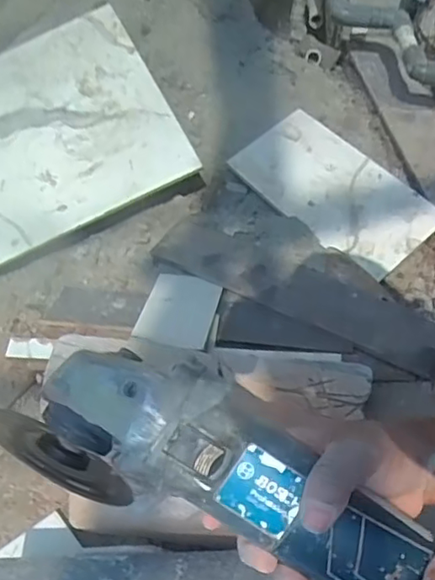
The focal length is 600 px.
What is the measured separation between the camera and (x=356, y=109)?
3.617 feet

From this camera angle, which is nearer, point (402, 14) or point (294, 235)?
point (294, 235)

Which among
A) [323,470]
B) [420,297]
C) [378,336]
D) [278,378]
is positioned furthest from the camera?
[420,297]

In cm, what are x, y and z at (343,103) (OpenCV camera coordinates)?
(22.0, -31.3, 110.2)

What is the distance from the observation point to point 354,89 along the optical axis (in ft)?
3.789

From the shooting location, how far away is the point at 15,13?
1.158 m

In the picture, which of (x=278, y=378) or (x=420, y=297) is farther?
(x=420, y=297)

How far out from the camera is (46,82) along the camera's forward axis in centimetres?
105.5

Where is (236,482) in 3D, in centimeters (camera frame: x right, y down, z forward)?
(1.0, 10.3, 30.7)

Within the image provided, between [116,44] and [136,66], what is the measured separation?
7.2cm

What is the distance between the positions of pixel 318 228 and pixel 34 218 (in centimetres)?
39.5

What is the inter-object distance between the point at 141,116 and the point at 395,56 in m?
0.486

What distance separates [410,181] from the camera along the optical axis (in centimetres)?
91.0

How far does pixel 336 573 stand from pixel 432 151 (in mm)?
850

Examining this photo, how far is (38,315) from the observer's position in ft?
2.626

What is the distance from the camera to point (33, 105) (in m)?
1.028

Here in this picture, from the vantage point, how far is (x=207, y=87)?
1.079m

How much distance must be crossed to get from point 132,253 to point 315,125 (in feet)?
1.156

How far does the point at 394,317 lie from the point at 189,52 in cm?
61.2

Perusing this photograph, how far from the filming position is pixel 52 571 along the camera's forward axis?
1.603 feet

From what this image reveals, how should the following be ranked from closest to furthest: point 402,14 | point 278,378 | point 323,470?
point 323,470
point 278,378
point 402,14

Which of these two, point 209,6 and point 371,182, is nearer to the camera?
point 371,182

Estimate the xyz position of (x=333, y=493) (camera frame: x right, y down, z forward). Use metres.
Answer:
(0.060, 0.106, 0.297)
